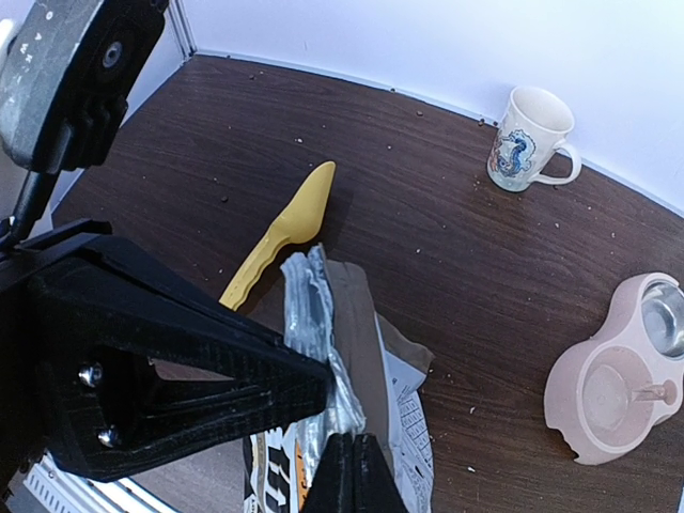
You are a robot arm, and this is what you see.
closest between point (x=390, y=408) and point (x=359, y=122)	Point (x=390, y=408)
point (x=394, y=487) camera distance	0.064 m
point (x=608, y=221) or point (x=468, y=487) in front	Point (x=468, y=487)
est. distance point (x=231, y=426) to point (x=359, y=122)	0.544 m
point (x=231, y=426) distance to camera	0.091 m
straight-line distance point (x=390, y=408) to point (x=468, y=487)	0.324 m
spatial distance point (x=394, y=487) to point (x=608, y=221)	0.601 m
